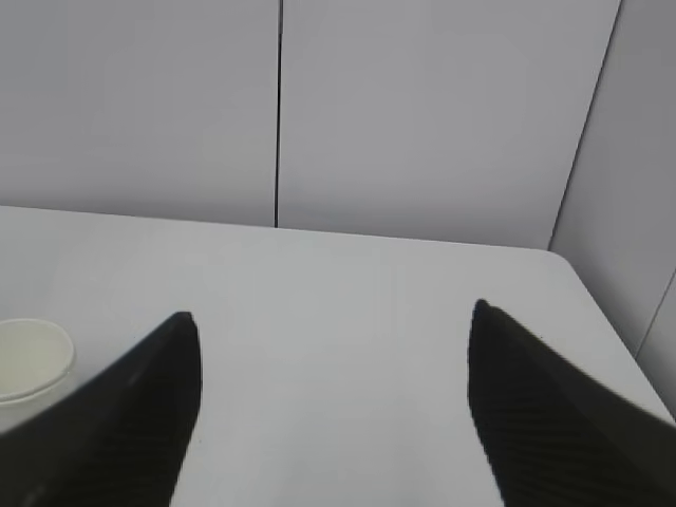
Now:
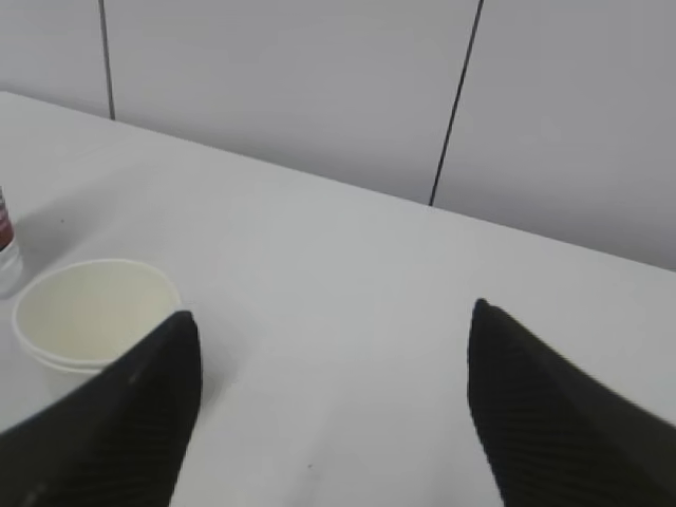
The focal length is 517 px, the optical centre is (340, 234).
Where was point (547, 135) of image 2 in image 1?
[352, 156]
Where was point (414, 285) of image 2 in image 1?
[267, 292]
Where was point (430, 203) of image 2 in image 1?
[276, 225]
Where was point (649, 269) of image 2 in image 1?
[441, 245]
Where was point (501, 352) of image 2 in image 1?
on the gripper
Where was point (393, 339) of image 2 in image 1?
[254, 337]
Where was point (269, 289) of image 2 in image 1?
[145, 320]
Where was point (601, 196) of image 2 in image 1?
[401, 196]
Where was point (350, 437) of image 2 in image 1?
[227, 414]
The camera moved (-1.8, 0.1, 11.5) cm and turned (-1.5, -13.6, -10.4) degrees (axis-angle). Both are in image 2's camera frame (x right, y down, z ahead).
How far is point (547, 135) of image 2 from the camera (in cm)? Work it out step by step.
Match in image 1: (352, 156)
Lens distortion: small
With the camera's turn undone = (352, 156) rotated by (1.5, 13.6, 10.4) degrees = (494, 154)
Shift in x = 494 - 547 = -53 px
Pixels from centre = 494 - 340 = 154 px
Depth = (focal length * move right - pixels from centre * move ahead) / shift = (517 * (-1.8) - 154 * 11.5) / (-53) = (-930.6 - 1771) / (-53) = -2701.6 / (-53) = 51.0 cm
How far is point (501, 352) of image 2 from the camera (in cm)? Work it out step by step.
Match in image 1: it moves with the camera, so can't triangulate
Depth: about 10.0 cm
